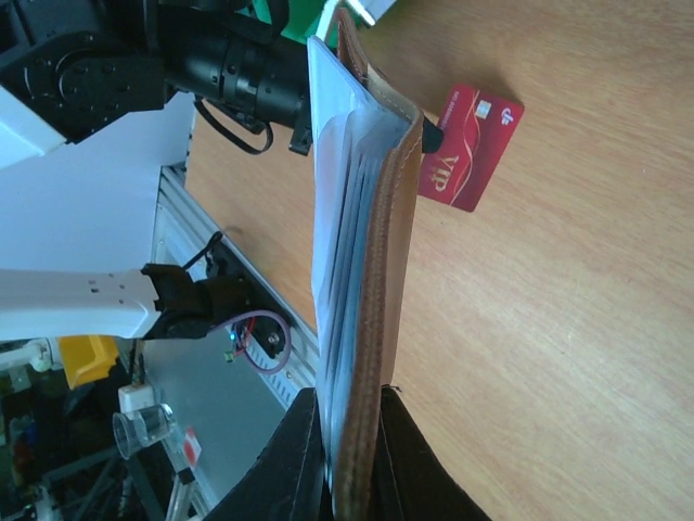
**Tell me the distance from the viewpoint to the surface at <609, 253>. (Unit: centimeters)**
27.3 centimeters.

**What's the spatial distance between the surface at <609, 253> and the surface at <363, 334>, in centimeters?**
Best guess: 26.3 centimeters.

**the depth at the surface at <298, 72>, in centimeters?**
It's 27.5 centimeters away.

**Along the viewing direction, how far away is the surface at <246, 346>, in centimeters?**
Estimated at 59.3 centimeters.

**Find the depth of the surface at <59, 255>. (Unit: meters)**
The surface at <59, 255> sits about 0.723 meters away.

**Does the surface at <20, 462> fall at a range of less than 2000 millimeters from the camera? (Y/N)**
N.

